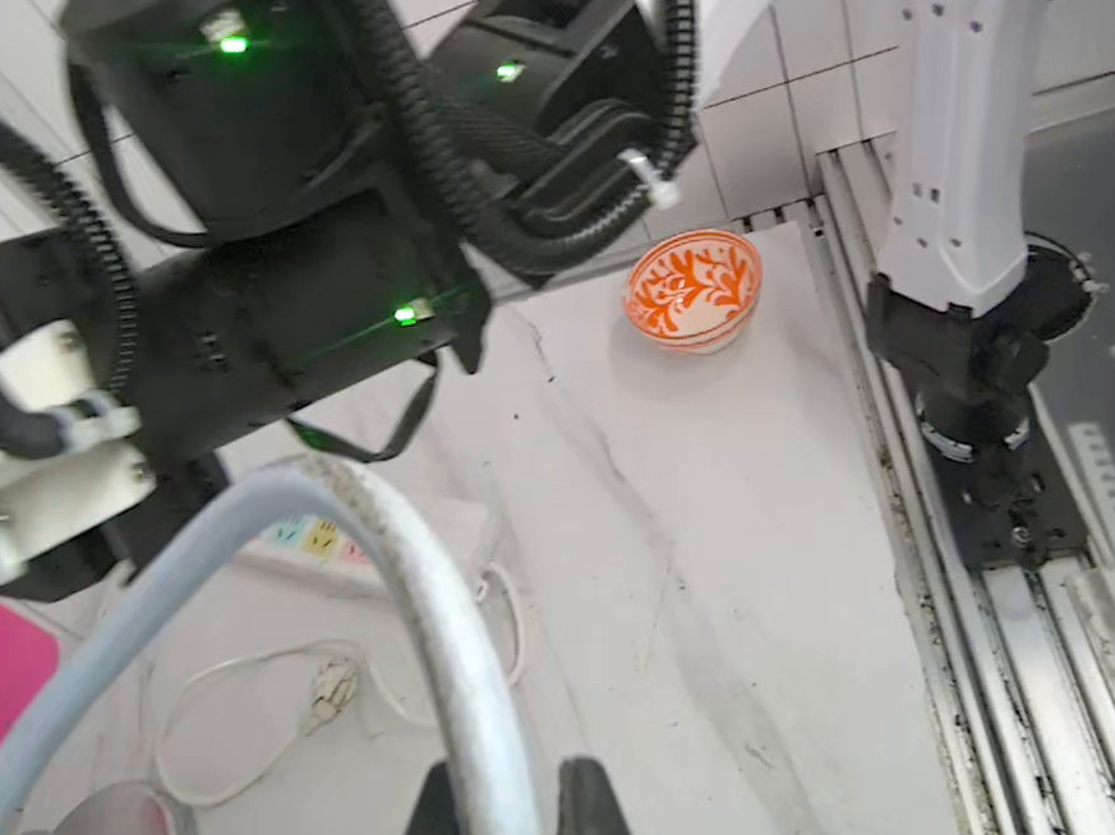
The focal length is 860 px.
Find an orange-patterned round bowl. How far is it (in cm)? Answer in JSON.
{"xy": [692, 289], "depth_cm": 71.6}
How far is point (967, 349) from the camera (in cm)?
46.9
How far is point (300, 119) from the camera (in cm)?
22.2
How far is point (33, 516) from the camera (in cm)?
21.5
